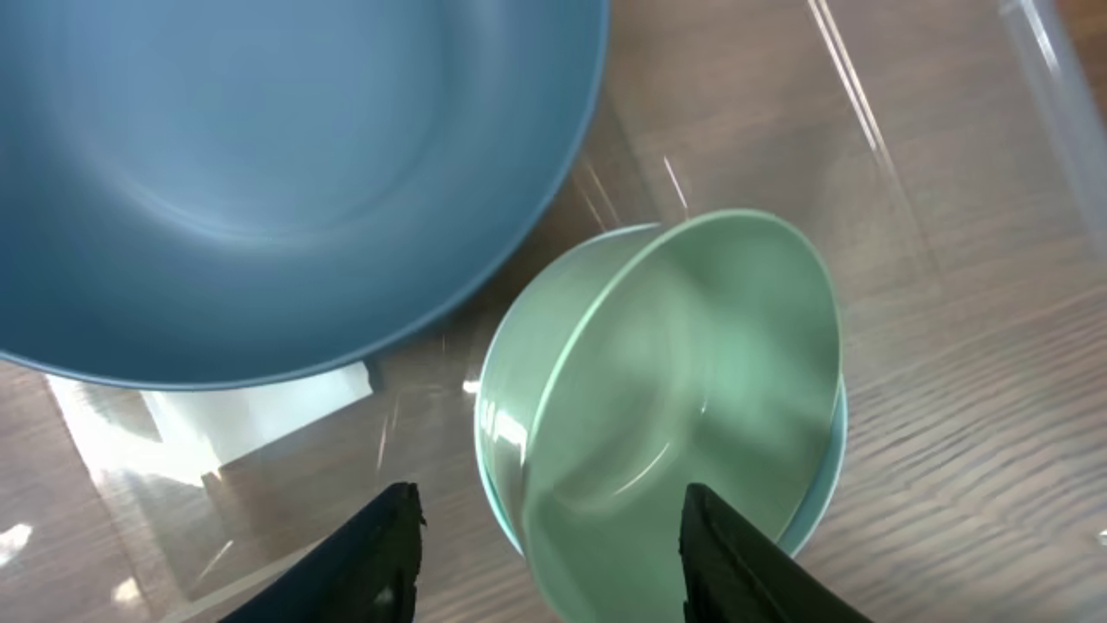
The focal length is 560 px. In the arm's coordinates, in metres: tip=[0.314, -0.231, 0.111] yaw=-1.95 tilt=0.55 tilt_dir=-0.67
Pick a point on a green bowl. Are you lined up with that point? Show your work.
Green bowl: at (659, 381)
Going straight down, the gripper lands at: (496, 422)
Offset right in the picture ≈ 0.054 m
Offset up in the picture ≈ 0.017 m
Picture right, in the arm's axes = (cos(yaw), sin(yaw)) = (cos(-1.95), sin(-1.95)) = (-0.370, -0.929)
Picture up, in the arm's axes = (-sin(yaw), cos(yaw)) = (0.929, -0.370)
Move = offset right × picture right + offset up × picture up = 0.054 × (-0.370, -0.929) + 0.017 × (0.929, -0.370) = (-0.004, -0.056) m
Target = tip + move = (0.314, -0.231) + (-0.004, -0.056) = (0.310, -0.287) m
Length of the move = √((-0.004)² + (-0.056)²) = 0.056 m
Lined up (within 0.02 m)? 0.056 ≥ 0.02, so no
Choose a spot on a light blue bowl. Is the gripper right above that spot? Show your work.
Light blue bowl: at (817, 500)
Going straight down, the gripper lands at: (496, 422)
Offset right in the picture ≈ 0.094 m
Offset up in the picture ≈ -0.018 m
Picture right, in the arm's axes = (cos(yaw), sin(yaw)) = (cos(-1.95), sin(-1.95)) = (-0.370, -0.929)
Picture up, in the arm's axes = (-sin(yaw), cos(yaw)) = (0.929, -0.370)
Move = offset right × picture right + offset up × picture up = 0.094 × (-0.370, -0.929) + (-0.018) × (0.929, -0.370) = (-0.052, -0.081) m
Target = tip + move = (0.314, -0.231) + (-0.052, -0.081) = (0.262, -0.312) m
Length of the move = √((-0.052)² + (-0.081)²) = 0.096 m
Lined up (within 0.02 m)? 0.096 ≥ 0.02, so no
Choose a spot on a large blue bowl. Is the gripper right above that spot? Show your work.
Large blue bowl: at (286, 161)
Going straight down, the gripper lands at: (496, 422)
Offset right in the picture ≈ -0.073 m
Offset up in the picture ≈ 0.088 m
Picture right, in the arm's axes = (cos(yaw), sin(yaw)) = (cos(-1.95), sin(-1.95)) = (-0.370, -0.929)
Picture up, in the arm's axes = (-sin(yaw), cos(yaw)) = (0.929, -0.370)
Move = offset right × picture right + offset up × picture up = -0.073 × (-0.370, -0.929) + 0.088 × (0.929, -0.370) = (0.109, 0.035) m
Target = tip + move = (0.314, -0.231) + (0.109, 0.035) = (0.423, -0.196) m
Length of the move = √(0.109² + 0.035²) = 0.114 m
Lined up (within 0.02 m)? 0.114 ≥ 0.02, so no
